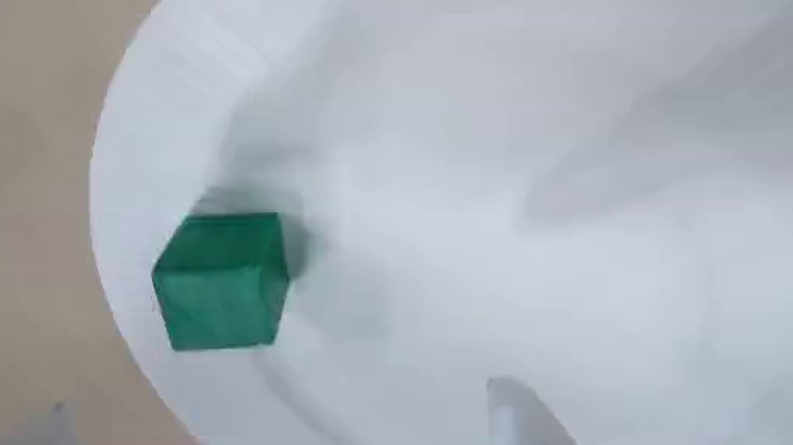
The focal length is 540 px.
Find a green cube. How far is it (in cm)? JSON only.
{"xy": [221, 281], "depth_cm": 9.5}
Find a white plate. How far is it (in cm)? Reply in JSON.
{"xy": [556, 100], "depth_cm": 8.9}
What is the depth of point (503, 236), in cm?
10.4
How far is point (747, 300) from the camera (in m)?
0.10
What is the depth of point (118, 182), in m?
0.11
